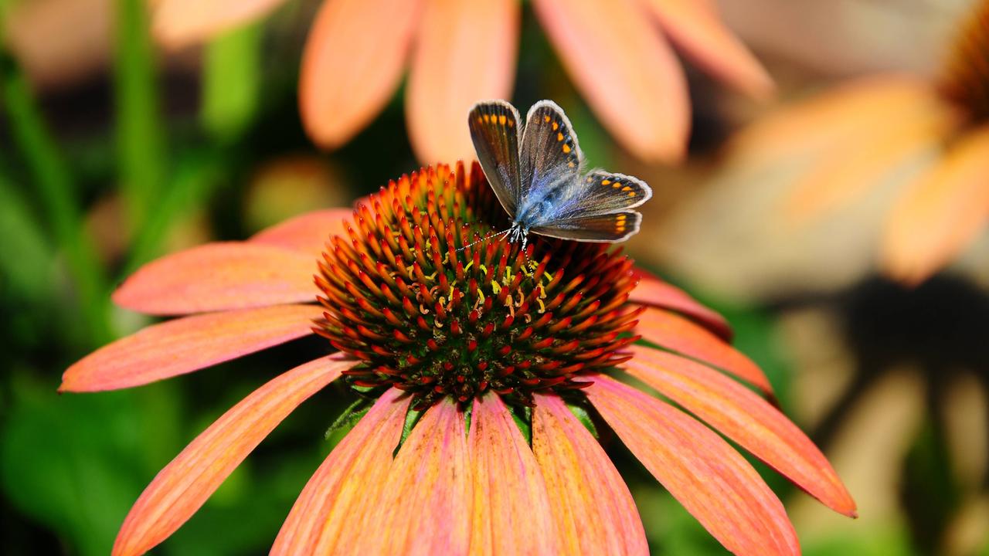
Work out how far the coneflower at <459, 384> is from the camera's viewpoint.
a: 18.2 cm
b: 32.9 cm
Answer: a: 18.2 cm
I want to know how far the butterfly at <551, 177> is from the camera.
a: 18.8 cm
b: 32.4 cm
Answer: a: 18.8 cm
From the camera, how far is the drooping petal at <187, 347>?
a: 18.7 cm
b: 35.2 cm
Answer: a: 18.7 cm
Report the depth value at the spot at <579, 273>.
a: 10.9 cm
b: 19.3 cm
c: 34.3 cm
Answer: b: 19.3 cm
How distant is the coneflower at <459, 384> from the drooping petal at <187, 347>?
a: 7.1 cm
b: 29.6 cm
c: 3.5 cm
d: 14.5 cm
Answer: c: 3.5 cm
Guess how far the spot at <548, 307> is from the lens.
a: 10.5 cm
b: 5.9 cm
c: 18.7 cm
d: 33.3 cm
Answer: c: 18.7 cm
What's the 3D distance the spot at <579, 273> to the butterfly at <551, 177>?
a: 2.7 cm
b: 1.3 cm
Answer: b: 1.3 cm
